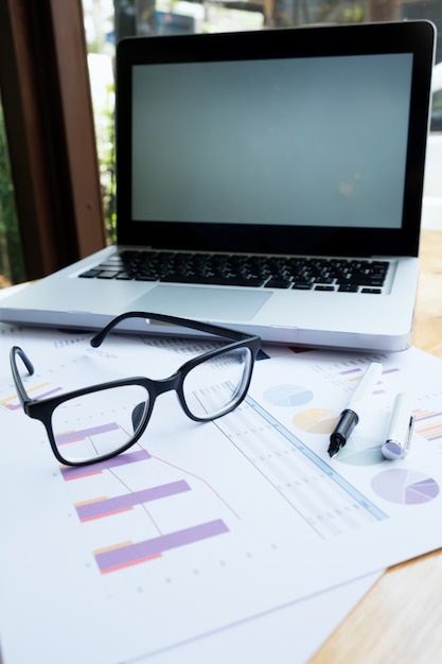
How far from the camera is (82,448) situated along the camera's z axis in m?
0.39

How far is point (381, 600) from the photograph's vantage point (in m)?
0.27

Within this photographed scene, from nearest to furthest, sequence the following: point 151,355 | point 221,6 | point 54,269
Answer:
1. point 151,355
2. point 221,6
3. point 54,269

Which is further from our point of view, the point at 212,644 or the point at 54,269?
the point at 54,269

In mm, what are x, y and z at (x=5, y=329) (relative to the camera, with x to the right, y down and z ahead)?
(-234, -3, 625)

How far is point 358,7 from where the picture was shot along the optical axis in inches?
36.1

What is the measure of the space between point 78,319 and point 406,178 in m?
0.42

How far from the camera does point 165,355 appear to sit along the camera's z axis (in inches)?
21.6

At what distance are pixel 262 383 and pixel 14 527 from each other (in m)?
0.23

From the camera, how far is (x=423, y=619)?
0.85ft

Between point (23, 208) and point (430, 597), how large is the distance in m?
1.08

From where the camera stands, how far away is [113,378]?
1.66ft

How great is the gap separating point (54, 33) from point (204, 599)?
1066mm

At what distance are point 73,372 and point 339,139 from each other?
1.46 ft

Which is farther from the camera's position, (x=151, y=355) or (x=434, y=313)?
(x=434, y=313)

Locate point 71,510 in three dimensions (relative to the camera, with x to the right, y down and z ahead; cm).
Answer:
(-9, 10, 33)

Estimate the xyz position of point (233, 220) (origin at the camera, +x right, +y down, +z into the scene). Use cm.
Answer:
(2, -15, 78)

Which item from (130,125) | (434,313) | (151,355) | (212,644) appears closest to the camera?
(212,644)

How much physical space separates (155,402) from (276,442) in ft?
0.35

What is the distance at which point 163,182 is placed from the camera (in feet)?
2.62

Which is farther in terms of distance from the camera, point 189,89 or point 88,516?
point 189,89

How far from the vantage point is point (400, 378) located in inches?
19.1

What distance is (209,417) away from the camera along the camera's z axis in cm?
43
